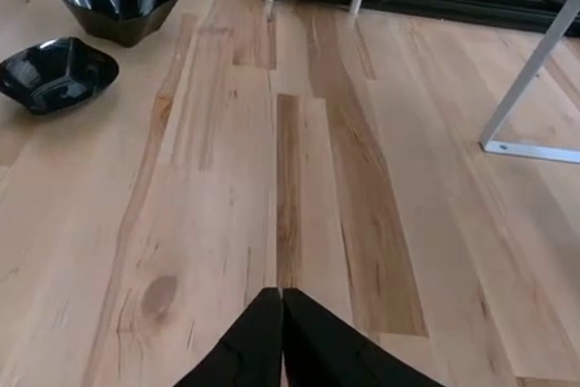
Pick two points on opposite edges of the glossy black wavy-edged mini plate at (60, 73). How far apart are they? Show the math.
True span ≈ 8.7 cm
Edge pixels: (3, 93), (110, 57)
Span in the image = √((110 − 3)² + (93 − 57)²) = 113 px
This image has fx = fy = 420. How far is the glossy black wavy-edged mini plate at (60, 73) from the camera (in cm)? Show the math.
Depth = focal length × true span / span in the image = 420 × 8.7 / 113 = 32.3 cm
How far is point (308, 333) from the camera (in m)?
0.078
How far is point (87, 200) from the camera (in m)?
0.274
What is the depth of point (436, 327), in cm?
24.3
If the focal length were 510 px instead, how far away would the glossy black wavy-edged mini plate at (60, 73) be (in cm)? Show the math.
Depth = focal length × true span / span in the image = 510 × 8.7 / 113 = 39.3 cm
